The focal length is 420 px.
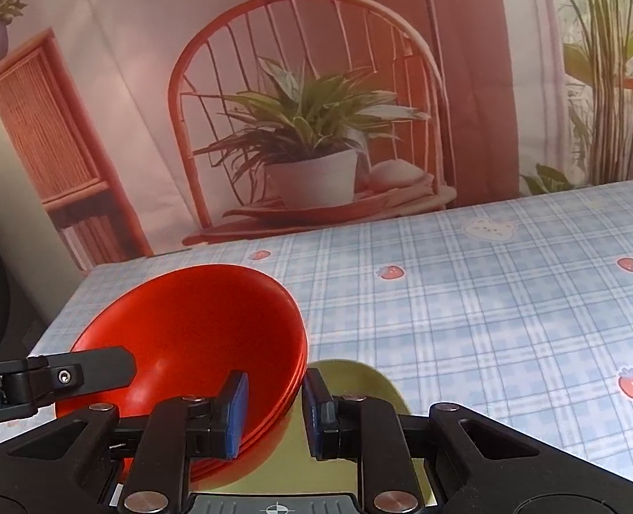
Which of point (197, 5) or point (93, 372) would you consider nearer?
point (93, 372)

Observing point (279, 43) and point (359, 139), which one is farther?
point (359, 139)

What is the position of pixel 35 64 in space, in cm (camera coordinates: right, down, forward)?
(-45.1, -32.8, 53.6)

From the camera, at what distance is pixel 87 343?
170 millimetres

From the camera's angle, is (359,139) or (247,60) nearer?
(247,60)

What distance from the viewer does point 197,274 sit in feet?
0.628

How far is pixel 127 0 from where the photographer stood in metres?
0.495

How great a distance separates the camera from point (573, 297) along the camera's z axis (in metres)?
0.356

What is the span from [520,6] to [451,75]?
0.519ft

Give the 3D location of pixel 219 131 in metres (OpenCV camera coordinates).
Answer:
(-0.144, -0.192, 0.616)

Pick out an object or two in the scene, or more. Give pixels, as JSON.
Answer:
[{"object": "yellow-green plate", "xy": [320, 477]}]

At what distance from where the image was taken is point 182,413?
8.3cm

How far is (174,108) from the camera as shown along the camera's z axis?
595 millimetres

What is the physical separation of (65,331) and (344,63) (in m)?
0.541

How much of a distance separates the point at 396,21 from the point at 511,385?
0.472 m

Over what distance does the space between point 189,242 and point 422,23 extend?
52.9cm

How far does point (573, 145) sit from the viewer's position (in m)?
0.591

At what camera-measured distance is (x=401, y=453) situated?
7.1 centimetres
